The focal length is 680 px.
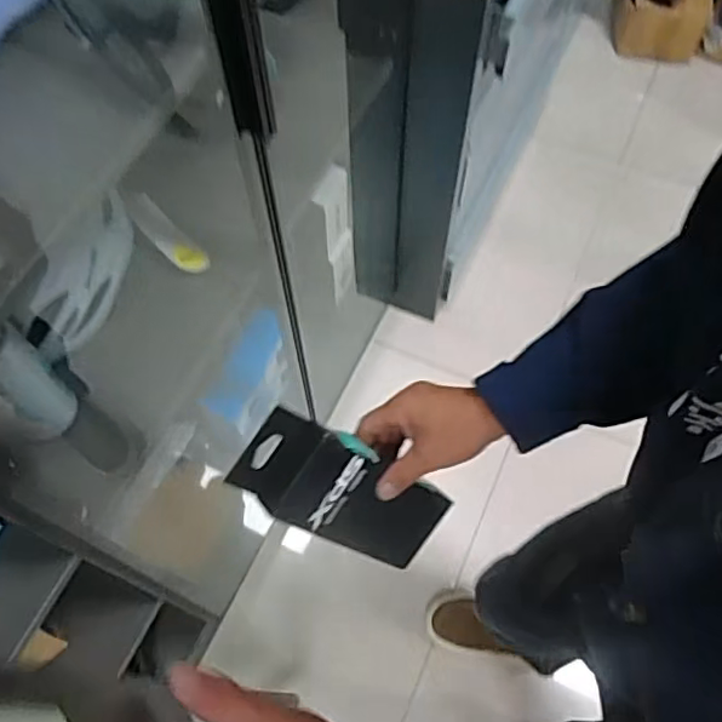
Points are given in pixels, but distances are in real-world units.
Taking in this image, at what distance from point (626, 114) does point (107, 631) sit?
1.720m

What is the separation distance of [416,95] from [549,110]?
0.900 metres

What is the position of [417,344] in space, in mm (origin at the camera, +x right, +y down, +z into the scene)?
(130, -38, 1569)

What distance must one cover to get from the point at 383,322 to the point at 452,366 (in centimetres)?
19.0

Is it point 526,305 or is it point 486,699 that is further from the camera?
point 526,305

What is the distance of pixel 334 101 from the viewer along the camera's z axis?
3.693 ft

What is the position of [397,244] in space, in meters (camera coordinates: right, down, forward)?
(0.078, -0.246, 1.435)

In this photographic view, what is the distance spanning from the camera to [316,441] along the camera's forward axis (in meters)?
0.597

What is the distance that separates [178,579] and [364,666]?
382 millimetres

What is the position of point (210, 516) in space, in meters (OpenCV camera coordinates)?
(-0.287, 0.297, 1.298)

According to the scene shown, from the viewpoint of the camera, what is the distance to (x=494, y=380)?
59.9 cm

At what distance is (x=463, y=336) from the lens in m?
1.586

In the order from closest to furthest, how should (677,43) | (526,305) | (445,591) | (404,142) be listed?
1. (404,142)
2. (445,591)
3. (526,305)
4. (677,43)

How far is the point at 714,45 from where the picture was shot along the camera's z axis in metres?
1.794

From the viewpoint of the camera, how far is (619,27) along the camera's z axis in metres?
1.826

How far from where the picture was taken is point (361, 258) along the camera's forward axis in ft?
4.861

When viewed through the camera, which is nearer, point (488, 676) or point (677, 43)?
point (488, 676)

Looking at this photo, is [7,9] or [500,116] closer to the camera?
[7,9]

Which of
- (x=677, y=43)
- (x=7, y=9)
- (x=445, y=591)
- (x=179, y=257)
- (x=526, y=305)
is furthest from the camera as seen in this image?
(x=677, y=43)

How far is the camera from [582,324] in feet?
1.900

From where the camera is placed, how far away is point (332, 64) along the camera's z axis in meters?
1.079

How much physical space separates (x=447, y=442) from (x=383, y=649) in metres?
0.841

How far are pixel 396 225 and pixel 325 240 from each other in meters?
0.153
